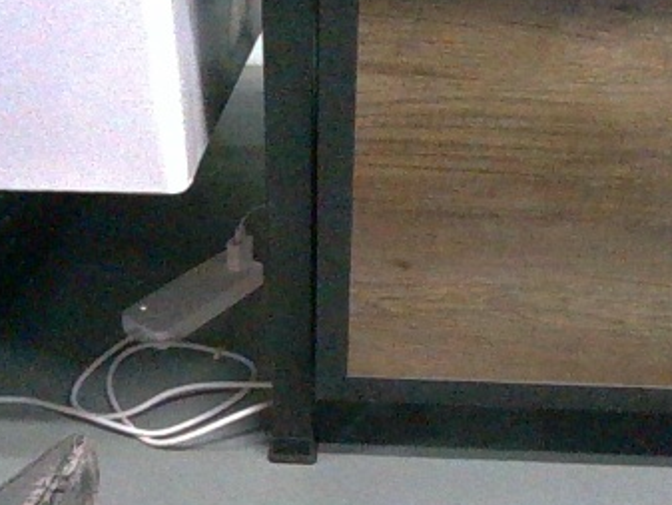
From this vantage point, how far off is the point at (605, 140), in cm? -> 61.5 centimeters.
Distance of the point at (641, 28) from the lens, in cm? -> 57.3 centimeters.
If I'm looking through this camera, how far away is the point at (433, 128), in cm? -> 62.0 centimeters.
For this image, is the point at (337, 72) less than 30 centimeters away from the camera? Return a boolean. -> False
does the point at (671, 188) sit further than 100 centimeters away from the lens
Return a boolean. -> False
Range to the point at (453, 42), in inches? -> 23.1 inches.
